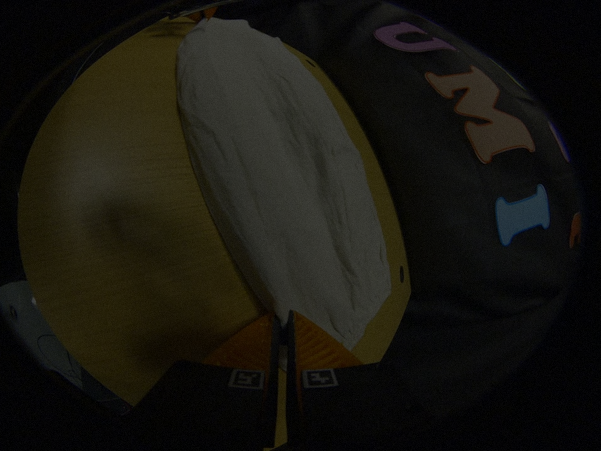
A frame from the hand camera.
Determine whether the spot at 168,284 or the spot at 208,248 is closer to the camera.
the spot at 168,284

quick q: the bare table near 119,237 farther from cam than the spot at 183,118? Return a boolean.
false

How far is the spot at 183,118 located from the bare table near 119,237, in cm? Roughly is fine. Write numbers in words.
eleven centimetres

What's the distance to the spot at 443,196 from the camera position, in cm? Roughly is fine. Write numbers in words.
forty-seven centimetres

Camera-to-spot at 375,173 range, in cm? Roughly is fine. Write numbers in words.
forty-eight centimetres

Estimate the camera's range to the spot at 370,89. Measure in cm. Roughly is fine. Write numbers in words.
forty-five centimetres

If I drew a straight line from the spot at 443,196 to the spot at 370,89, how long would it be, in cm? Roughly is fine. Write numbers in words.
forty-three centimetres

